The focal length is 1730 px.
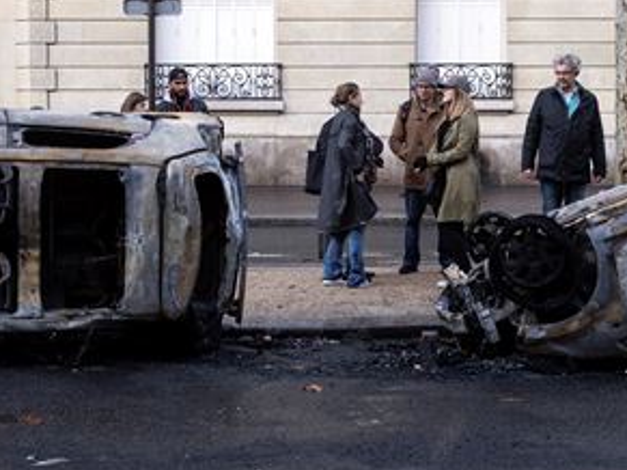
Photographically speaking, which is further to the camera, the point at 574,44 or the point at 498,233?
the point at 574,44

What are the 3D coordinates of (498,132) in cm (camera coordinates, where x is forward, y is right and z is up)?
(2419, 259, 143)

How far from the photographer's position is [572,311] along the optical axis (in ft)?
30.2

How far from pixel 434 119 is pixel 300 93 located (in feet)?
36.9

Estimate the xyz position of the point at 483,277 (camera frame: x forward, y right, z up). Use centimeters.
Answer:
(955, 94, -23)

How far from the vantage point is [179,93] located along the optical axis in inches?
590

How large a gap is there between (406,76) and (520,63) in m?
1.62

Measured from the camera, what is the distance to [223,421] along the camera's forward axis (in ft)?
26.8

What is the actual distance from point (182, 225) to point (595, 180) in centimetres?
445

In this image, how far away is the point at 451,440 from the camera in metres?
7.65

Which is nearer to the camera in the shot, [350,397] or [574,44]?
[350,397]

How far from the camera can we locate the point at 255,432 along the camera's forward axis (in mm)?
7916

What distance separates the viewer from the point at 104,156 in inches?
365

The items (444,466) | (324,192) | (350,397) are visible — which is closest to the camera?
(444,466)

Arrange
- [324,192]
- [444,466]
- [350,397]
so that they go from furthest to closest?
[324,192] > [350,397] > [444,466]

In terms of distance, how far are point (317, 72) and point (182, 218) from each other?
15.1 metres

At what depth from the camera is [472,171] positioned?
12.6 m

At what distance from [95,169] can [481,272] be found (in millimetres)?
2179

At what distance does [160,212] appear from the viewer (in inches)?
367

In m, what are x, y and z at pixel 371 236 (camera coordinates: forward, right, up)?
(18.65, 0.63, -0.01)

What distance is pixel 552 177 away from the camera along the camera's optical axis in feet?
41.8

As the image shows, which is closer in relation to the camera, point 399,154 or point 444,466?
point 444,466

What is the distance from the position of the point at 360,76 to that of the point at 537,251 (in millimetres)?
15354
